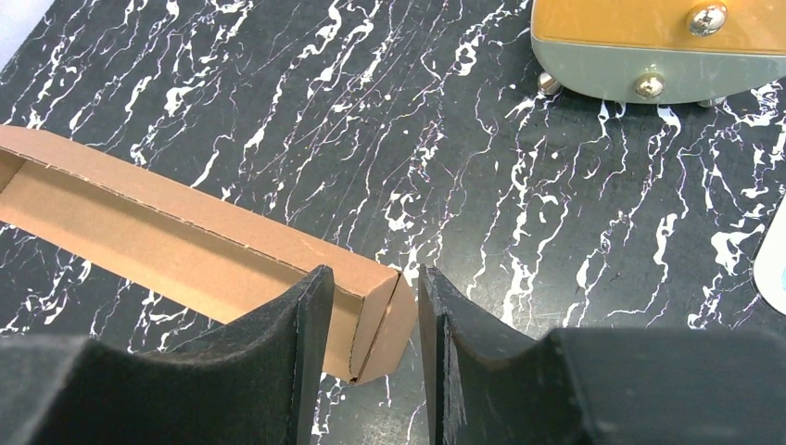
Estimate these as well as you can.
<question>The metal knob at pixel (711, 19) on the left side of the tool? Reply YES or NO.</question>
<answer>NO</answer>
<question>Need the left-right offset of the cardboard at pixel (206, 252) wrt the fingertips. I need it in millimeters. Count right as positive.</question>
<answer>-95</answer>
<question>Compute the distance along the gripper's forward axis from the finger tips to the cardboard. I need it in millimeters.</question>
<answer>49</answer>
